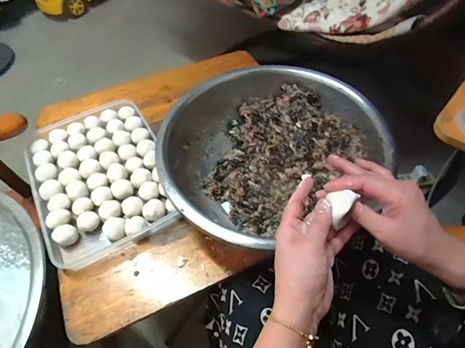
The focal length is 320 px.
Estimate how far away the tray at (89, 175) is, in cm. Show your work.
Edge pixels: (74, 115), (120, 250)
True size ≈ 28.7 cm
Size in the image = sqrt((120 - 74)^2 + (250 - 115)^2) = 143 px
Depth = focal length * true size / size in the image = 320 * 28.7 / 143 = 64.2 cm
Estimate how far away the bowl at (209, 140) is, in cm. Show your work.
Edge pixels: (155, 157), (395, 157)
True size ≈ 44.6 cm
Size in the image = 395 - 155 = 240 px
Depth = focal length * true size / size in the image = 320 * 44.6 / 240 = 59.5 cm
